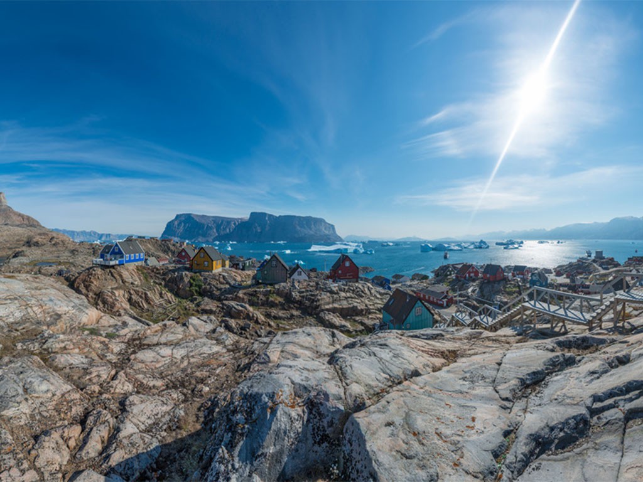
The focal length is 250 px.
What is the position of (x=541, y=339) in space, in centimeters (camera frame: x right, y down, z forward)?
(1251, 562, 1402)

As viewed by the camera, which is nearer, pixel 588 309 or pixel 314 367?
pixel 314 367

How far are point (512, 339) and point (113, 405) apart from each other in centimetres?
2294

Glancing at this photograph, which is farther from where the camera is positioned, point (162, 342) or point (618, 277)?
point (162, 342)

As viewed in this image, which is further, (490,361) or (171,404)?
(171,404)

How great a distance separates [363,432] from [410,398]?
2.42m

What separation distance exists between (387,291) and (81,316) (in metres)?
42.7

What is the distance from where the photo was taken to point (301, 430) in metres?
7.96

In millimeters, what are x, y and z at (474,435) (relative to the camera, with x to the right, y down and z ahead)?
(4317, 5488, 6965)

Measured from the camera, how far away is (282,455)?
741 centimetres

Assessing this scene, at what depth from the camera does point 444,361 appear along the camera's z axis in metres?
12.2

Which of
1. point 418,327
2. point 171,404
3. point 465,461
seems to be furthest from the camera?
point 418,327

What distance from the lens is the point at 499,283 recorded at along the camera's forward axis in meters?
72.1

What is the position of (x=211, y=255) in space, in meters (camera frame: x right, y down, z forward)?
(-20.90, 2.68, 46.78)

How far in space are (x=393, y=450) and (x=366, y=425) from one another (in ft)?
3.26

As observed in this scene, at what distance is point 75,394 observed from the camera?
1312cm

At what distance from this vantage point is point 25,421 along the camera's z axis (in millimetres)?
11008

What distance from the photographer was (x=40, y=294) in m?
21.8

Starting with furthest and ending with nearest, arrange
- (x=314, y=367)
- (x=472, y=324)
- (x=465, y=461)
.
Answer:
(x=472, y=324), (x=314, y=367), (x=465, y=461)

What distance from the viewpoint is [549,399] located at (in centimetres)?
771

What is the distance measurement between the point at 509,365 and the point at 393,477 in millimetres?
7081

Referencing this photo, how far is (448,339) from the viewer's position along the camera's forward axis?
1720 cm

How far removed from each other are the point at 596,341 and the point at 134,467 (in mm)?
20196
